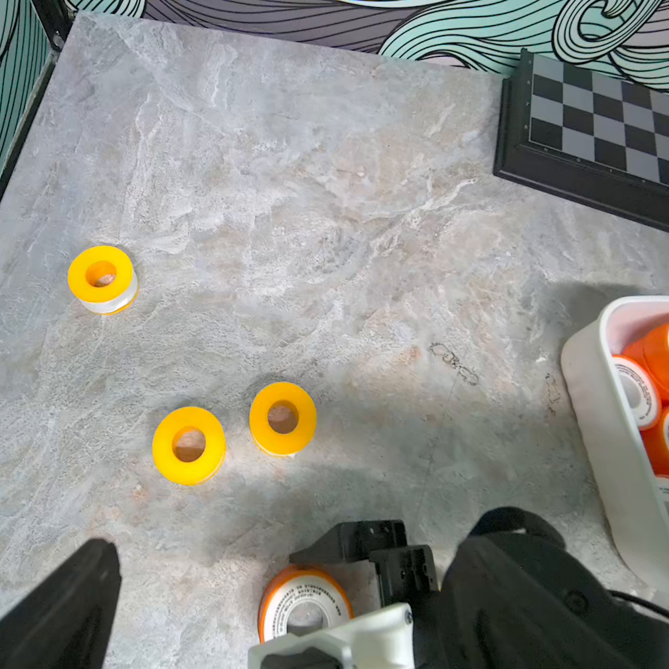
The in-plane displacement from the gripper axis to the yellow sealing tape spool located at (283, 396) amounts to 0.2 centimetres to the left and 10.5 centimetres down.
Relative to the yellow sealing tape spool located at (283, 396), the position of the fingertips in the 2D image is lower.
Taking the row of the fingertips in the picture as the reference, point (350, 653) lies below it.
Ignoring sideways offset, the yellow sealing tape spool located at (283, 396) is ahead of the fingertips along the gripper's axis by 21.4 centimetres.
